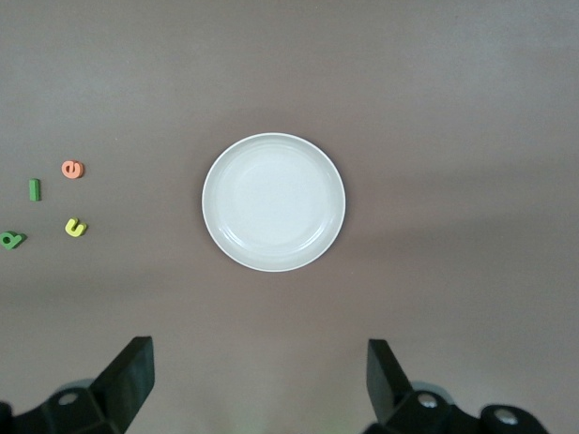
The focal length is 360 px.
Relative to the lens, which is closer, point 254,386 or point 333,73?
point 333,73

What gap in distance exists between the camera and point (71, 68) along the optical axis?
18.68 inches

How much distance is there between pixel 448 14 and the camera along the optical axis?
0.46 meters

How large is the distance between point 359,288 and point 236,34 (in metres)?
0.40

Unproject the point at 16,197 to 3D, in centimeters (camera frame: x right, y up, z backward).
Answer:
(-39.6, 2.9, -52.0)

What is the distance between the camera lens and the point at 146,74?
1.565 feet

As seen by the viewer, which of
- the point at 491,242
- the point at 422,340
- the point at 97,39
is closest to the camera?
the point at 97,39

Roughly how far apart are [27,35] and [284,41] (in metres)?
0.33

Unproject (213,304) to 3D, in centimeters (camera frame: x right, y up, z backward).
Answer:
(-11.9, -13.7, -56.8)

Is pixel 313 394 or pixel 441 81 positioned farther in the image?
pixel 313 394

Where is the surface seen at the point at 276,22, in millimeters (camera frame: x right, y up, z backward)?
(-17, 251, -462)

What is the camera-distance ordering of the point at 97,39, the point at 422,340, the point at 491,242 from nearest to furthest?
the point at 97,39, the point at 491,242, the point at 422,340

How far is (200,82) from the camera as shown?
0.48m

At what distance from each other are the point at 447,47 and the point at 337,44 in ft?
0.47

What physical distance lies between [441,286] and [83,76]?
59.5 cm

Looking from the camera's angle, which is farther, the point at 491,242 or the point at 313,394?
the point at 313,394

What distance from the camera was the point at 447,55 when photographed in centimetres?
47.5

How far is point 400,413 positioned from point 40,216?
58.6cm

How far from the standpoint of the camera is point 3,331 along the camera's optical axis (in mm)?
578

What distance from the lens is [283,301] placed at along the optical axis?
56.8cm

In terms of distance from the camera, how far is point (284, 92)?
485 millimetres

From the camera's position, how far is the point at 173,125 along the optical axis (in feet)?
1.63

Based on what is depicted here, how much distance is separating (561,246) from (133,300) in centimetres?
66.2
